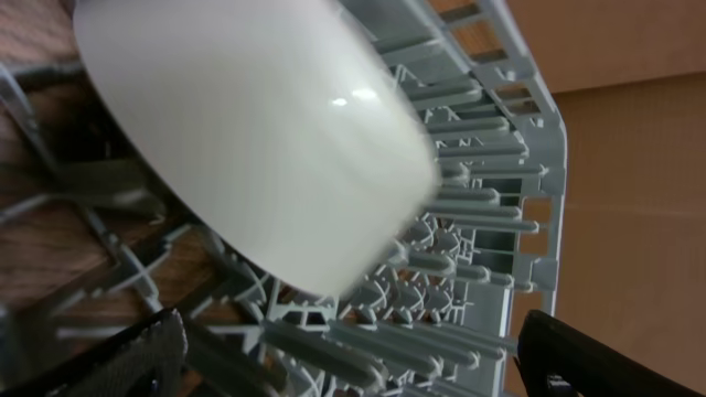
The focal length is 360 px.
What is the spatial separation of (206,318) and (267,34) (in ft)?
0.45

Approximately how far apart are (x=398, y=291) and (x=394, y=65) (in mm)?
178

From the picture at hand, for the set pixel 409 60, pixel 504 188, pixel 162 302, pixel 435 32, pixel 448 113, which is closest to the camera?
pixel 162 302

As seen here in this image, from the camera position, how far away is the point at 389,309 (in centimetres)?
26.3

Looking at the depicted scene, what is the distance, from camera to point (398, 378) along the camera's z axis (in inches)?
11.05

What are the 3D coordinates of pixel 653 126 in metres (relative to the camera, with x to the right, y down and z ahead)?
(0.420, -0.098, 0.491)

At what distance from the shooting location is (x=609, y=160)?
0.52 metres

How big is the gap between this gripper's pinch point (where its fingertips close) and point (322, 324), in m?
0.14

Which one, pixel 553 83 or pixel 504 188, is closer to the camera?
pixel 504 188

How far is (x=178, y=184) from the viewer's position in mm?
80

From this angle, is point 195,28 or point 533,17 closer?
point 195,28

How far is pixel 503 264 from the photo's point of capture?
1.234 ft

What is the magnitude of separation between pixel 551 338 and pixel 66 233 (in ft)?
0.55

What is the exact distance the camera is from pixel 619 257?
47.9cm

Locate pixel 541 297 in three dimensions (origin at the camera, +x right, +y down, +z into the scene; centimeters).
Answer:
(18.7, 9.8, 34.7)

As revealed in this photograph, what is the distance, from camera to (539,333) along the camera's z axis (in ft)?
0.28

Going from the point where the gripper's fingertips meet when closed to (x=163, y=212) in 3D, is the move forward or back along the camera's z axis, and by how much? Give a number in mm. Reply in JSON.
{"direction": "forward", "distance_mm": 68}

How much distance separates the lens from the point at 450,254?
1.078 feet

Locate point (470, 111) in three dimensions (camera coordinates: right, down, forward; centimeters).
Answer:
(11.8, -8.3, 34.9)

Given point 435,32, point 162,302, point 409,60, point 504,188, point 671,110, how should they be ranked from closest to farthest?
point 162,302, point 435,32, point 409,60, point 504,188, point 671,110

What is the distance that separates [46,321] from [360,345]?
169 mm

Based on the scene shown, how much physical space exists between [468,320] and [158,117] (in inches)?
14.09

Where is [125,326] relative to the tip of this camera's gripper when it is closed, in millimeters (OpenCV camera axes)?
(-95, 20, 55)

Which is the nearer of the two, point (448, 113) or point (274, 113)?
point (274, 113)

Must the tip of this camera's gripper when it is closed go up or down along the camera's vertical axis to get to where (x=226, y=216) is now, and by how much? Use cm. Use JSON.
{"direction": "up", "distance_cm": 3.0}

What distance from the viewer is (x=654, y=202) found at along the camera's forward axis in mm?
471

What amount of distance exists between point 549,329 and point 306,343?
12.7 cm
